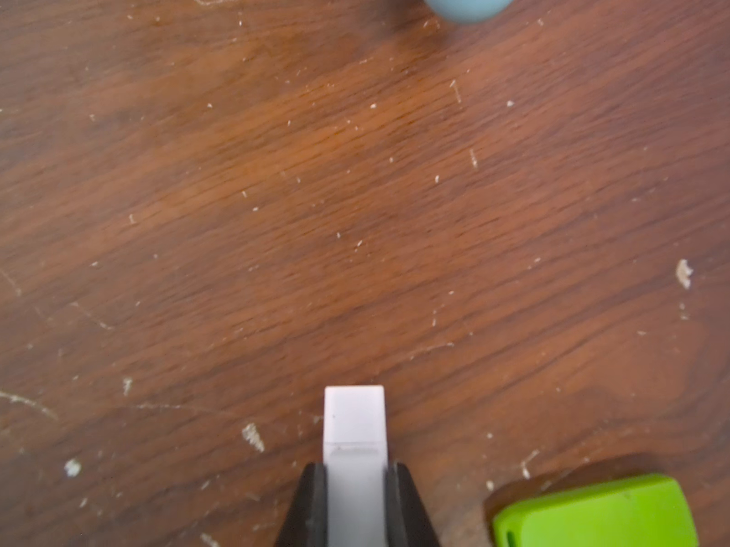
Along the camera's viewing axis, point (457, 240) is 113mm out.
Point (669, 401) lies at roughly 102mm from the camera.
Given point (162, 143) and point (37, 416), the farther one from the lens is point (162, 143).
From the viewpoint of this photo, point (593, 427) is 99mm away.
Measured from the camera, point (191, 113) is 119mm away.
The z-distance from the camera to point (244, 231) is 109mm.
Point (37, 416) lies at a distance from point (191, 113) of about 109mm.
